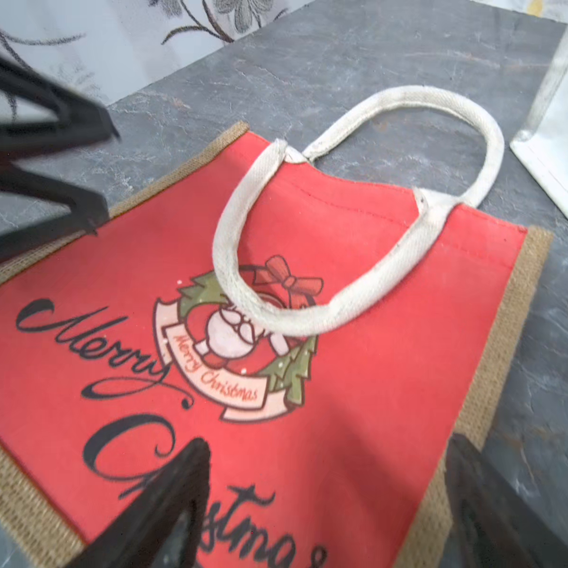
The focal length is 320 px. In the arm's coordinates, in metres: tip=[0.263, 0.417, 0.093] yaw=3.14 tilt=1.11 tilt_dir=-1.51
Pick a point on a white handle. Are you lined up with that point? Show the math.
White handle: at (312, 320)
Spot straight below the gripper: (342, 485)
Error right in the picture ≈ -0.014 m
Error up in the picture ≈ 0.077 m
Picture right, in the arm's axes = (cos(yaw), sin(yaw)) = (cos(3.14), sin(3.14)) = (-1.000, 0.002)
Picture up, in the arm's axes = (-sin(yaw), cos(yaw)) = (-0.002, -1.000)
Move = error right * picture right + error up * picture up = -0.014 * (-1.000, 0.002) + 0.077 * (-0.002, -1.000) = (0.014, -0.077) m
New position = tip + move = (0.263, 0.417) + (0.014, -0.077) = (0.277, 0.340) m
Length of the move = sqrt(0.014^2 + (-0.077)^2) = 0.078 m
Lined up (within 0.02 m)? 0.078 >= 0.02, so no
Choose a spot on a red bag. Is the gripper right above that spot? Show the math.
Red bag: at (111, 358)
Spot straight below the gripper: (342, 485)
Error right in the picture ≈ -0.139 m
Error up in the picture ≈ 0.062 m
Picture right, in the arm's axes = (cos(yaw), sin(yaw)) = (cos(3.14), sin(3.14)) = (-1.000, 0.002)
Picture up, in the arm's axes = (-sin(yaw), cos(yaw)) = (-0.002, -1.000)
Move = error right * picture right + error up * picture up = -0.139 * (-1.000, 0.002) + 0.062 * (-0.002, -1.000) = (0.139, -0.062) m
New position = tip + move = (0.263, 0.417) + (0.139, -0.062) = (0.402, 0.355) m
Length of the move = sqrt(0.139^2 + (-0.062)^2) = 0.152 m
Lined up (within 0.02 m)? 0.152 >= 0.02, so no
